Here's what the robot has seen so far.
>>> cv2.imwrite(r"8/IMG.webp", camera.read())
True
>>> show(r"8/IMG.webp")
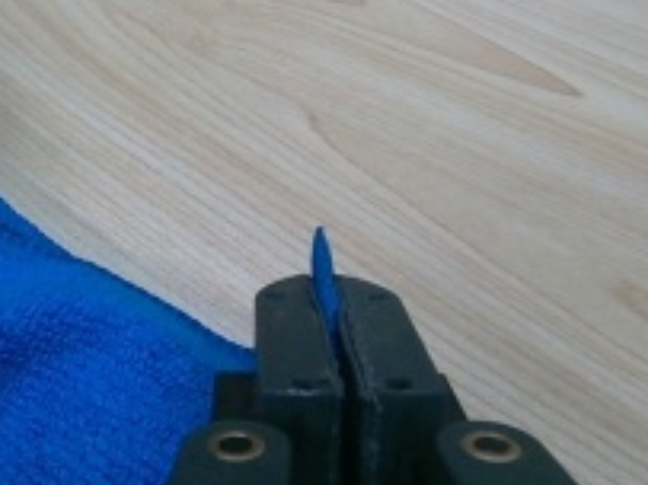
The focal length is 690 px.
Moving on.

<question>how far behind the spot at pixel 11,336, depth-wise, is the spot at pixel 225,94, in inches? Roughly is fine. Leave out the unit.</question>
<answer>3</answer>
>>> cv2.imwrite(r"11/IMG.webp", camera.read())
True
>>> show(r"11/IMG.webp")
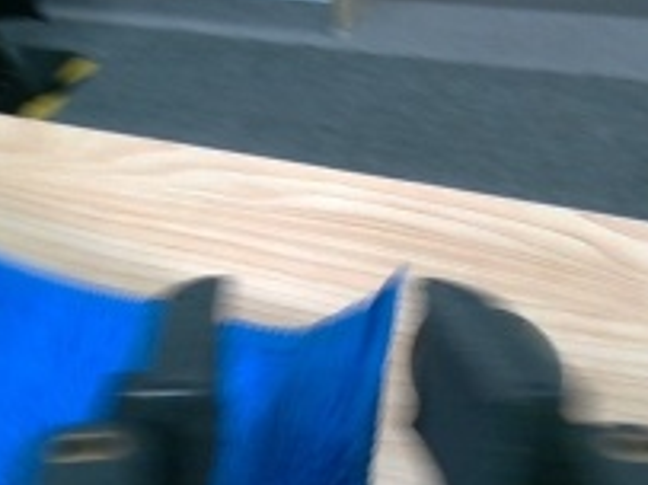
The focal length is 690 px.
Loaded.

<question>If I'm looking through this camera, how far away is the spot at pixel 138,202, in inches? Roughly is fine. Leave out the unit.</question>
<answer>13</answer>
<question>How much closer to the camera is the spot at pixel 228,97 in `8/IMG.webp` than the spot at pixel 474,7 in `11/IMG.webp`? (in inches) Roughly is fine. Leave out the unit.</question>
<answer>51</answer>
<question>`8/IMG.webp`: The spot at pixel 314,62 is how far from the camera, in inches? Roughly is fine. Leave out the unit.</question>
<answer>8</answer>
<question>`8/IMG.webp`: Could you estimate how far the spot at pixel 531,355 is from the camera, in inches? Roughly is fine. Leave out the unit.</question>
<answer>6</answer>
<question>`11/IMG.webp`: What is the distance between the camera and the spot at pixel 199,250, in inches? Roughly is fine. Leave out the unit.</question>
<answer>12</answer>
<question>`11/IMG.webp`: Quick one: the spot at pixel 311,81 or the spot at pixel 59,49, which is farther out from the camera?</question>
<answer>spot at pixel 59,49</answer>
